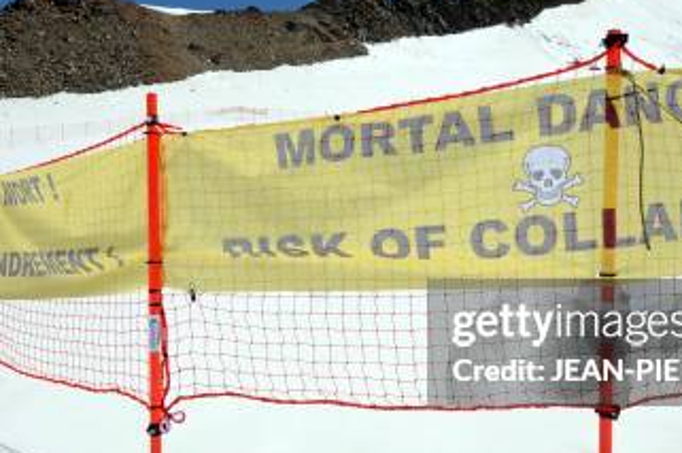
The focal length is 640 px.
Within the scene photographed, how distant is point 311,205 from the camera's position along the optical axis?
3077 millimetres

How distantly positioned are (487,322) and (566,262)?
6.16 feet

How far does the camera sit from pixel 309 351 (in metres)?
5.45

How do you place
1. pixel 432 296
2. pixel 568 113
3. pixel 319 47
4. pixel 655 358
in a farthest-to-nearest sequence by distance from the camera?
pixel 319 47, pixel 432 296, pixel 655 358, pixel 568 113

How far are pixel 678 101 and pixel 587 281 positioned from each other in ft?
3.12

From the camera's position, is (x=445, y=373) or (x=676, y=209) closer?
(x=676, y=209)

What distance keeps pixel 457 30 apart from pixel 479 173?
5999cm

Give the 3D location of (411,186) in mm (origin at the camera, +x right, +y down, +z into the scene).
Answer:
(325, -193, 2992)

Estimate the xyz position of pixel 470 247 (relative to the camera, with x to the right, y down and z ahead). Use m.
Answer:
(0.59, 0.09, 2.94)

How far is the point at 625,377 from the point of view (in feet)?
11.4

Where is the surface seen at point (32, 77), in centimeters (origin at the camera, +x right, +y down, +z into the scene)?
(-2207, -1068, 4423)

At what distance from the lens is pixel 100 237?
3511 millimetres

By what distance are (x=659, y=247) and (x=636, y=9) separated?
59.3 metres

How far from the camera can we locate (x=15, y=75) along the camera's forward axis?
44.2 meters

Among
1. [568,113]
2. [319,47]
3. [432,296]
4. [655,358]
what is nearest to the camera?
[568,113]

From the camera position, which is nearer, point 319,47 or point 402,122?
point 402,122

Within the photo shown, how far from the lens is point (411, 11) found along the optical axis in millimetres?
61442

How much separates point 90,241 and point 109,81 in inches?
1757

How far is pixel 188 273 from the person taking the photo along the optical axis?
323cm

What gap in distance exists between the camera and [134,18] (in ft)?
164

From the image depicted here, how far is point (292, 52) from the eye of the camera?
4965 centimetres

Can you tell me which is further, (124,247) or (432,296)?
(432,296)

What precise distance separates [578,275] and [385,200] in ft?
3.02
